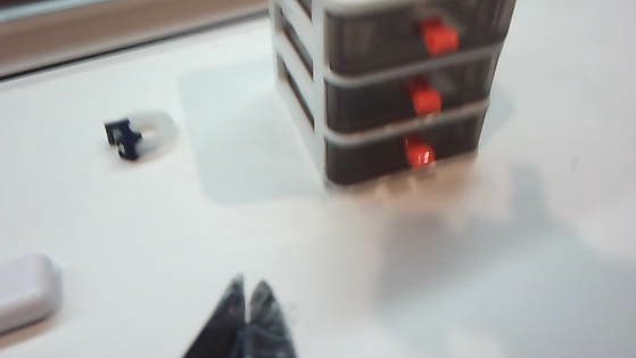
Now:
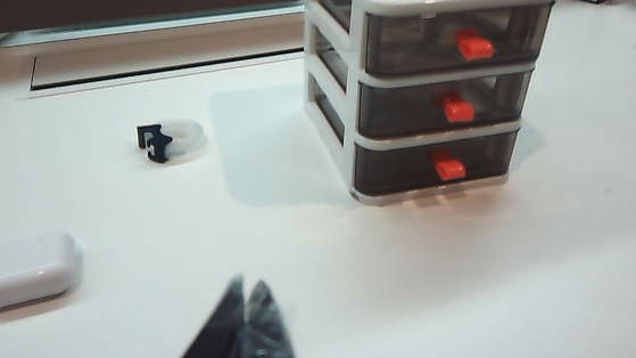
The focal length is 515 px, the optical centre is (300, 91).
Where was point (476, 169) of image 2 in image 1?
[445, 150]
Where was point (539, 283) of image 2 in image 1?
[508, 266]
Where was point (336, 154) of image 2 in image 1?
[309, 141]
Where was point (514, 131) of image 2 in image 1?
[483, 110]
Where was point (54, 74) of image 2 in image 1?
[15, 61]
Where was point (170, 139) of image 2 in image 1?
[139, 136]
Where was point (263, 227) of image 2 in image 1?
[239, 226]
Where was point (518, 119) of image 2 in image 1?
[487, 97]
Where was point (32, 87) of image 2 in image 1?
out of view
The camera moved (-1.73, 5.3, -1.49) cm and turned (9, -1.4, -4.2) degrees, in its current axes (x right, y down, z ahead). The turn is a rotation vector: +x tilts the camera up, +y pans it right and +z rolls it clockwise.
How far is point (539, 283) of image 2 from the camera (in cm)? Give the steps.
Match in image 1: (508, 266)
Lens distortion: small
With the camera's turn undone = (508, 266) rotated by (-9, 1.4, 4.2) degrees = (521, 382)
Shift in y = 382 - 283 = 99 px
Pixels from centre = 382 - 91 = 291 px
Depth = (focal length * move down - pixels from centre * move ahead) / shift = (515 * 5.3 - 291 * (-1.49)) / 99 = (2729.5 - (-433.59)) / 99 = 3163.09 / 99 = 32.0 cm
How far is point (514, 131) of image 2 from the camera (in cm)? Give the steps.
Match in image 1: (483, 110)
Lens distortion: small
With the camera's turn undone = (483, 110) rotated by (-9, 1.4, 4.2) degrees = (496, 207)
Shift in y = 207 - 131 = 76 px
Pixels from centre = 207 - 91 = 116 px
Depth = (focal length * move down - pixels from centre * move ahead) / shift = (515 * 5.3 - 116 * (-1.49)) / 76 = (2729.5 - (-172.84)) / 76 = 2902.34 / 76 = 38.2 cm
